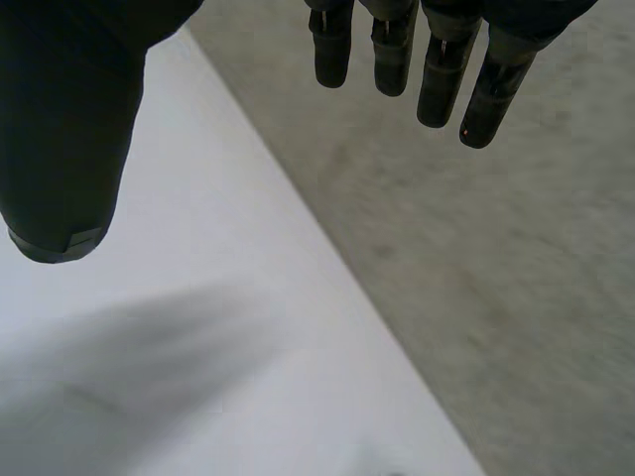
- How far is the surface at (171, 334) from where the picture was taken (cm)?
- 30.4 cm
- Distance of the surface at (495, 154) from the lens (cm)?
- 60.0 cm
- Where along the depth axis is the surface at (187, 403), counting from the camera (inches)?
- 10.9 in
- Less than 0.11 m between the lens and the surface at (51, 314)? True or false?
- false
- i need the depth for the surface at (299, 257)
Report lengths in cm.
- 56.9 cm
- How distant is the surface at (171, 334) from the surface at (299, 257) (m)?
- 0.283 m
